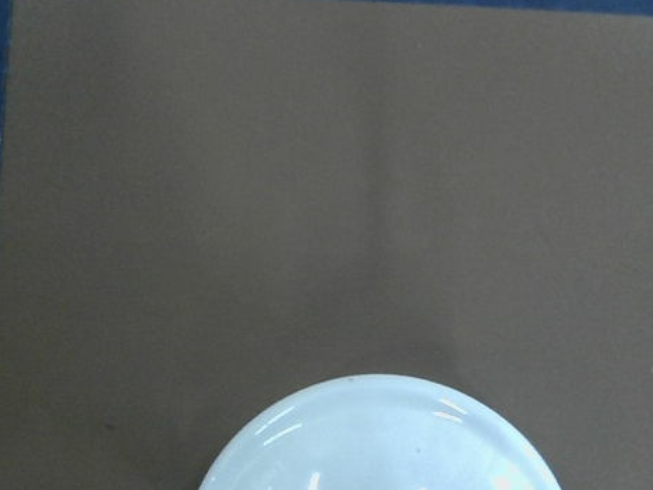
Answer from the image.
Say the depth of point x=357, y=189. Roughly is fine. -> 0.19 m
Estimate how far from the lens point x=567, y=184 is. Roughly is fine. -> 0.19 m
distance camera point x=89, y=342
Roughly is fine. -> 0.19 m
the depth at point x=257, y=18? Roughly is fine. -> 0.19 m
Distance of point x=452, y=165 relative to point x=567, y=184? Roughly is fine. -> 0.03 m
distance camera point x=236, y=2
Roughly is fine. -> 0.19 m
what depth is point x=452, y=165 at
Roughly is fine. -> 0.19 m
